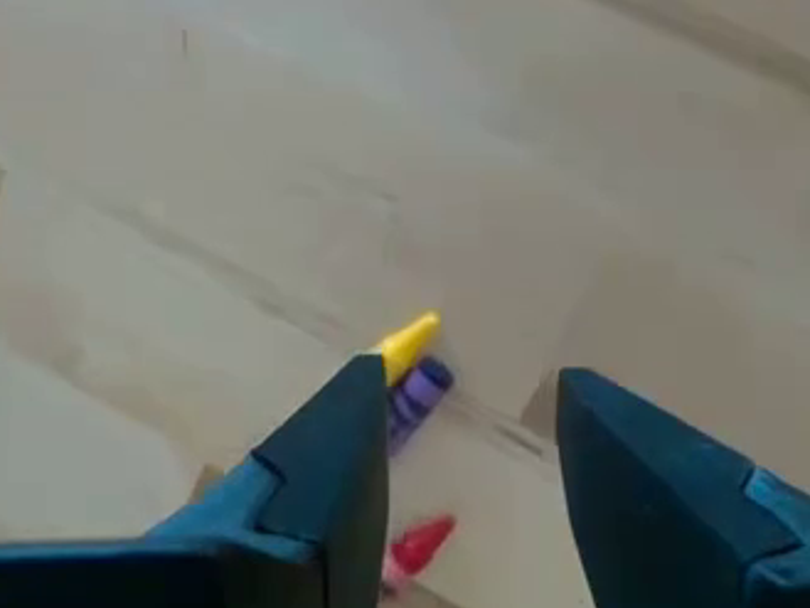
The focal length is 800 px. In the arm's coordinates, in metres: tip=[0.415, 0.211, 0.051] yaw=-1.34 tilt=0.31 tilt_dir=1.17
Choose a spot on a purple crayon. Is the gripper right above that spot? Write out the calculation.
Purple crayon: at (419, 392)
Spot straight below the gripper: (534, 305)
Offset right in the image ≈ -0.021 m
Offset up in the image ≈ -0.017 m
Image right, in the arm's axes = (cos(yaw), sin(yaw)) = (cos(-1.34), sin(-1.34)) = (0.229, -0.973)
Image up, in the arm's axes = (-sin(yaw), cos(yaw)) = (0.973, 0.229)
Move = offset right × image right + offset up × image up = -0.021 × (0.229, -0.973) + (-0.017) × (0.973, 0.229) = (-0.021, 0.017) m
Goal = tip + move = (0.415, 0.211) + (-0.021, 0.017) = (0.394, 0.228) m
Length of the move = √((-0.021)² + 0.017²) = 0.027 m
Lined up (within 0.02 m)? 0.027 ≥ 0.02, so no
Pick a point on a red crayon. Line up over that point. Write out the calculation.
Red crayon: at (409, 555)
Spot straight below the gripper: (534, 305)
Offset right in the image ≈ -0.025 m
Offset up in the image ≈ -0.056 m
Image right, in the arm's axes = (cos(yaw), sin(yaw)) = (cos(-1.34), sin(-1.34)) = (0.229, -0.973)
Image up, in the arm's axes = (-sin(yaw), cos(yaw)) = (0.973, 0.229)
Move = offset right × image right + offset up × image up = -0.025 × (0.229, -0.973) + (-0.056) × (0.973, 0.229) = (-0.060, 0.012) m
Goal = tip + move = (0.415, 0.211) + (-0.060, 0.012) = (0.355, 0.223) m
Length of the move = √((-0.060)² + 0.012²) = 0.061 m
Already lined up (within 0.02 m)? 0.061 ≥ 0.02, so no
